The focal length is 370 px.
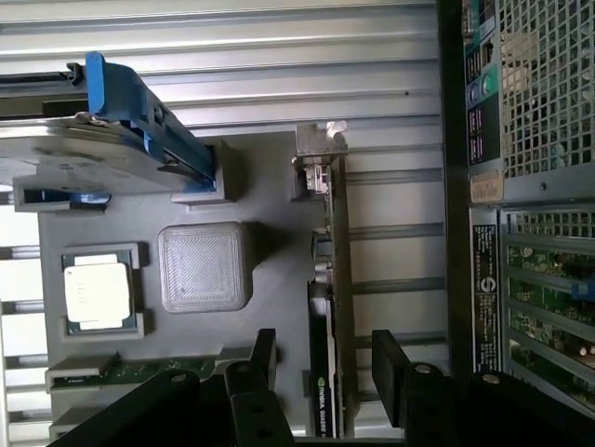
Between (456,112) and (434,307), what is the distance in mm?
136

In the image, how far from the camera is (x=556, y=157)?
162 millimetres

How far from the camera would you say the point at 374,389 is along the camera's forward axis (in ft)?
0.862

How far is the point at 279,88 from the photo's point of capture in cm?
26.2

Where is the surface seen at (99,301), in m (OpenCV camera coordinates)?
(-0.131, 0.048, 0.240)

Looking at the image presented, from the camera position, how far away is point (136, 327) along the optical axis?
0.245m

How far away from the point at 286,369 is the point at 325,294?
0.318 feet

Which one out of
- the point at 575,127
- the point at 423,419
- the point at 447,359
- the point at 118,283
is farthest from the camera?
the point at 447,359

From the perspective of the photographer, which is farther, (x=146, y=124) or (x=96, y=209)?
(x=96, y=209)

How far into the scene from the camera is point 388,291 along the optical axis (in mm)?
263

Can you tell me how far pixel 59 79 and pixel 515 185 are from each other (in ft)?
0.676

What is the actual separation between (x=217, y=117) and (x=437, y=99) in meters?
0.158

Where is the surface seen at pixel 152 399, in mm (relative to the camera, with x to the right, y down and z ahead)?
(-34, 41, 86)

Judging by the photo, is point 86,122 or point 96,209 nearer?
point 86,122

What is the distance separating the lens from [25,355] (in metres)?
0.264

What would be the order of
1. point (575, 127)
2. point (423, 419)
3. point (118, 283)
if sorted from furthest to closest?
point (118, 283), point (575, 127), point (423, 419)

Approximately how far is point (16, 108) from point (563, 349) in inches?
12.39

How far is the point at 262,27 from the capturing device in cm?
26.1

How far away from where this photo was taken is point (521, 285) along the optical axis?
24.2 cm

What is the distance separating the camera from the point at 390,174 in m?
0.262

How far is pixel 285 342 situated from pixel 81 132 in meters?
0.188

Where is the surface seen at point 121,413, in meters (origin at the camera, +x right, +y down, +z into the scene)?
(-0.039, 0.041, 0.080)

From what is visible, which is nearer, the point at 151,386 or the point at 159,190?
the point at 151,386
